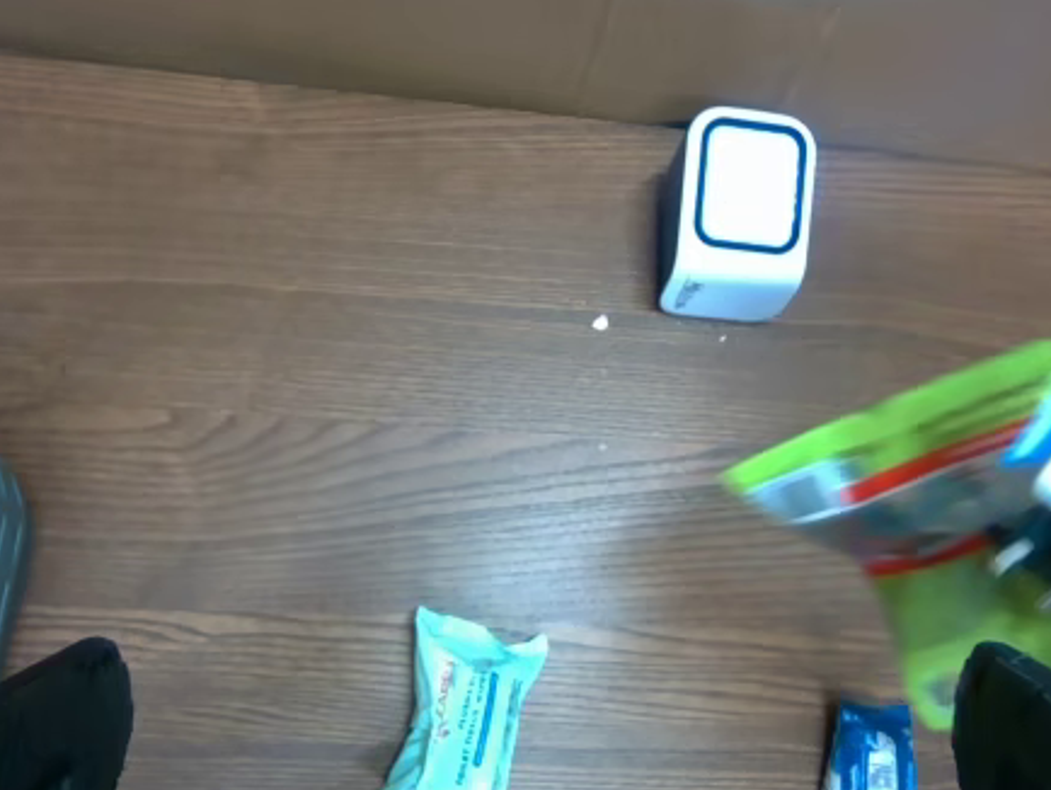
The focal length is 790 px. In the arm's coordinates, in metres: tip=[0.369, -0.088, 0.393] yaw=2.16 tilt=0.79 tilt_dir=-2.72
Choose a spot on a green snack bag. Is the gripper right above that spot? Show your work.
Green snack bag: at (887, 485)
Spot straight below the gripper: (416, 669)
Gap right in the picture ≈ 0.184 m
Gap up in the picture ≈ 0.075 m
Picture right, in the arm's axes = (cos(yaw), sin(yaw)) = (cos(2.16), sin(2.16)) = (-0.556, 0.831)
Picture up, in the arm's axes = (-sin(yaw), cos(yaw)) = (-0.831, -0.556)
Move = gap right · picture right + gap up · picture up = 0.184 · (-0.556, 0.831) + 0.075 · (-0.831, -0.556) = (-0.165, 0.111) m
Goal = tip + move = (0.369, -0.088) + (-0.165, 0.111) = (0.204, 0.023) m
Length of the move = √((-0.165)² + 0.111²) = 0.199 m
Lined up (within 0.02 m)? 0.199 ≥ 0.02, so no
